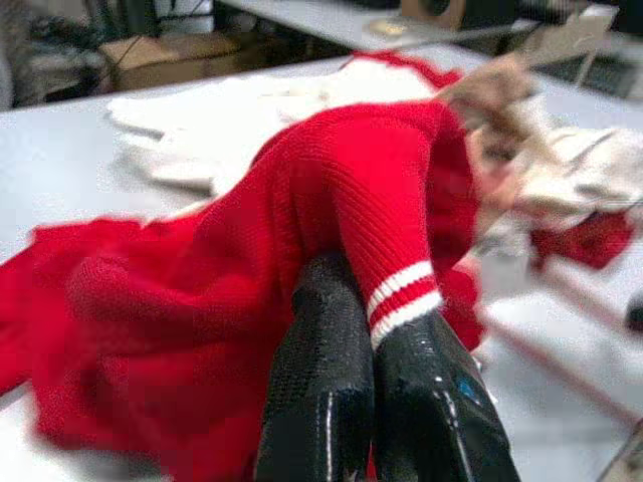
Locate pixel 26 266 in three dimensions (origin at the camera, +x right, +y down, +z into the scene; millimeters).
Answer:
(-225, 17, 309)

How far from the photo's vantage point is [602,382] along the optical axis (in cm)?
27.8

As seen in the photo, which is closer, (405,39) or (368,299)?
(368,299)

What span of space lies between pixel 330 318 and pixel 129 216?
37.1 centimetres

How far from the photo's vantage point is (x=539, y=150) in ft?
1.22

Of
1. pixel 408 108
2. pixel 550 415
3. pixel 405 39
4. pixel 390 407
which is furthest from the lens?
pixel 405 39

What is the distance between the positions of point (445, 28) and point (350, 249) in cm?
116.4

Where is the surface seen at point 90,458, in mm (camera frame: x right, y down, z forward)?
(-122, 112, 213)

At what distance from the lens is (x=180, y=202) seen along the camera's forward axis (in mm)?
408

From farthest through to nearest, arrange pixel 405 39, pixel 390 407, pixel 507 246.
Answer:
pixel 405 39 → pixel 507 246 → pixel 390 407

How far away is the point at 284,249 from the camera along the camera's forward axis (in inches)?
3.83

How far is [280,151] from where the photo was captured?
0.10 meters

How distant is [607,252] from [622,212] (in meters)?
0.05

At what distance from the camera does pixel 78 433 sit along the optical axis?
8.21 inches

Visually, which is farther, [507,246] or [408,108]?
[507,246]

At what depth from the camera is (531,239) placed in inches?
14.64

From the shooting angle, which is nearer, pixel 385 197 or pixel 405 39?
pixel 385 197

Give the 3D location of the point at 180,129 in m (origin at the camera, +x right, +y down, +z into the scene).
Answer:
(-0.174, -0.138, 0.493)

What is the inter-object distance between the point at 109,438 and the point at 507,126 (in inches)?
15.05

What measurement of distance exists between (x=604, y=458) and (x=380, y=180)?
0.26m

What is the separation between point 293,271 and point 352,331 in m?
0.04

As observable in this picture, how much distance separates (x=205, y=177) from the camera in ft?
1.32

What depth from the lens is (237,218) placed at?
0.344 ft
